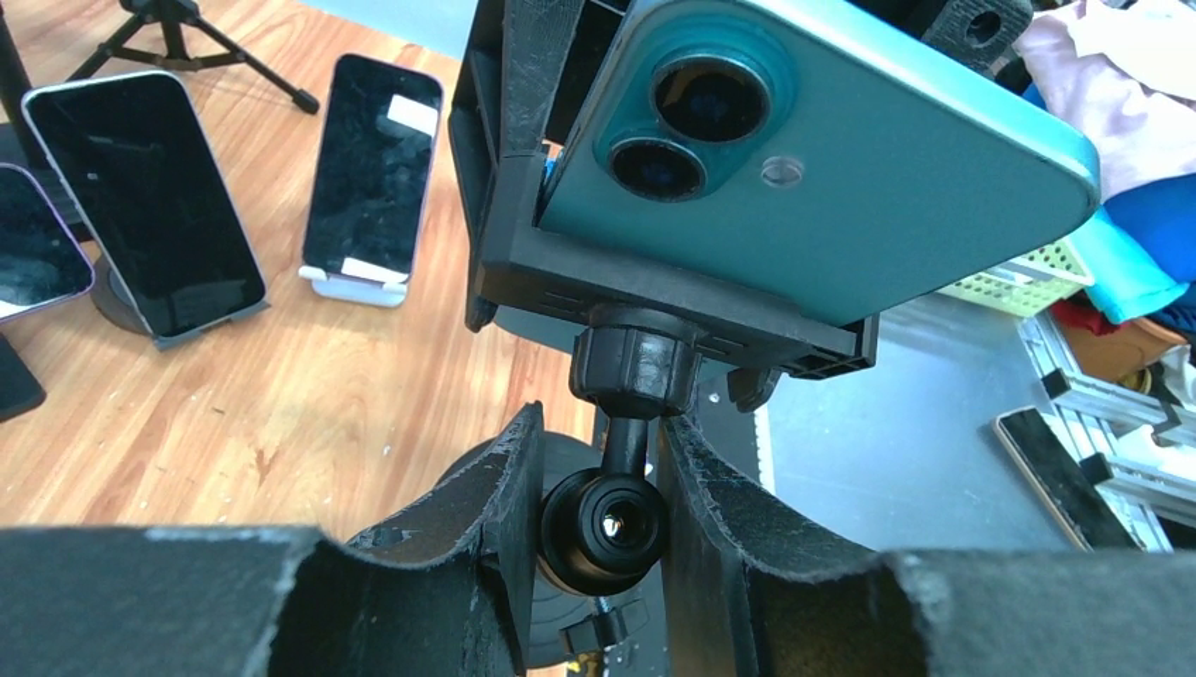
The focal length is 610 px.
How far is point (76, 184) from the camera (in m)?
0.315
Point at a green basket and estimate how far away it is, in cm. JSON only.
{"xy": [1044, 275], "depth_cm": 70.8}
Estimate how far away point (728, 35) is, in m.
0.078
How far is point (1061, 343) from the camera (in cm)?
78.1
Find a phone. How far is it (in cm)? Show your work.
Location: (113, 126)
Edges: (96, 79), (199, 330)
Apparent span = sqrt((199 - 96)**2 + (330 - 79)**2) = 271 px
Real span ~ 14.7 cm
Depth = focal length * real span / apparent span = 610 * 14.7 / 271 = 33.1 cm
